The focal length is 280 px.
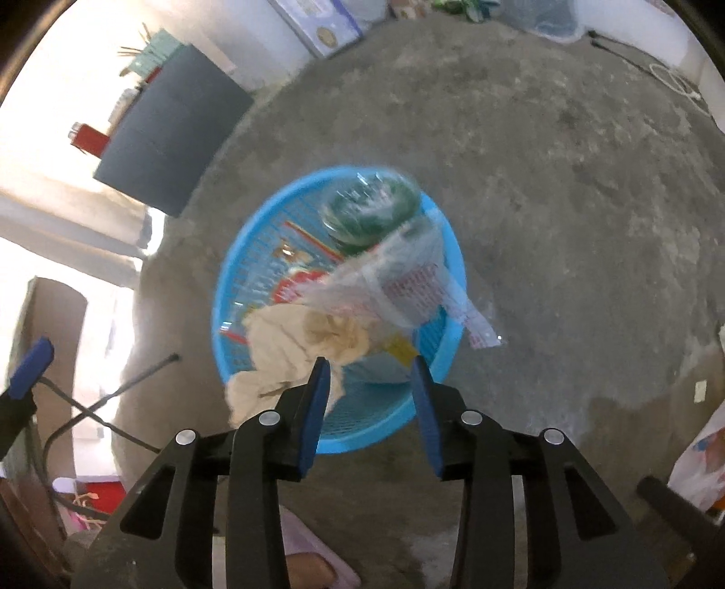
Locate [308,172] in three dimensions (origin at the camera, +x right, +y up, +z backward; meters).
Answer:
(-0.143, 0.293, -0.596)

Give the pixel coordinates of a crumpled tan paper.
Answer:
(290, 345)

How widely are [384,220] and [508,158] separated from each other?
37.3cm

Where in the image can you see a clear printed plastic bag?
(408, 290)

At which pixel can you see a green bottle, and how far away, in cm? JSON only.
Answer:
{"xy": [372, 209], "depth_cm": 20.1}

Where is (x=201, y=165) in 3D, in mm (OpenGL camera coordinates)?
(-615, 484, -798)

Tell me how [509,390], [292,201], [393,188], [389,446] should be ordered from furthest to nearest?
[389,446]
[509,390]
[292,201]
[393,188]

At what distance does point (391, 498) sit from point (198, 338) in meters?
0.593

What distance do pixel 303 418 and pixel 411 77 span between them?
785 millimetres

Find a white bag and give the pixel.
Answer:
(703, 458)

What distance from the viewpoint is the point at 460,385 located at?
38.0 cm

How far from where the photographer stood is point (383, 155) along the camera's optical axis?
520 mm

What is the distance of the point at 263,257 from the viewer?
1.017 feet

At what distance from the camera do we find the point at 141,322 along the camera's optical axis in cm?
81.2

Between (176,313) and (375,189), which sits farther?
(176,313)

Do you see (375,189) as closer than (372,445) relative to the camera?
Yes

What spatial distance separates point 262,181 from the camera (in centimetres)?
66.6

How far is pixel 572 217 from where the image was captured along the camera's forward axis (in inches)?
13.77

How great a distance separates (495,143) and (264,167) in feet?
1.952

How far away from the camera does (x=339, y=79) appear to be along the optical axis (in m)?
0.667

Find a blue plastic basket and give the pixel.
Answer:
(447, 236)

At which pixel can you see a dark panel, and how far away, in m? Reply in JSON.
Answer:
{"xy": [172, 136], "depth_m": 0.647}

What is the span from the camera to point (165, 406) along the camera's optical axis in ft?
2.138
